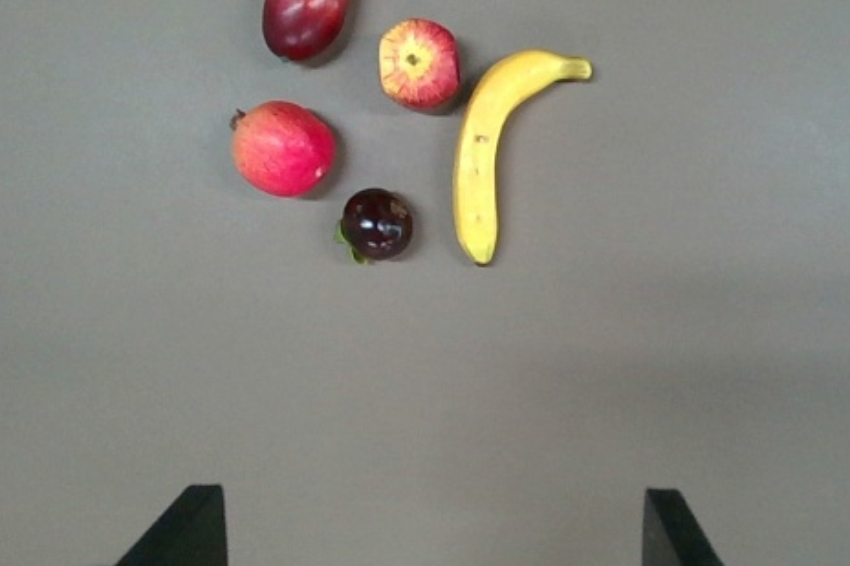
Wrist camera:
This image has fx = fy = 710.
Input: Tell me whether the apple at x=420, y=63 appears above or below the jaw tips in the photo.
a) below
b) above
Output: b)
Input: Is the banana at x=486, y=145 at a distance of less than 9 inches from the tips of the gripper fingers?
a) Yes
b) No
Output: b)
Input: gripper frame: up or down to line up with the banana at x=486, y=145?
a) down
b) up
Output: b)
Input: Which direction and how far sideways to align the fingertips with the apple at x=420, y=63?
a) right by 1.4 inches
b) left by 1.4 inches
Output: b)
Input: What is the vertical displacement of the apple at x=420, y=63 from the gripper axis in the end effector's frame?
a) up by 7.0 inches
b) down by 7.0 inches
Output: a)
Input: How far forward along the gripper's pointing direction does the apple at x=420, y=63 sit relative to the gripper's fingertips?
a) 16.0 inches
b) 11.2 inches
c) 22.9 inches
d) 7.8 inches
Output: a)
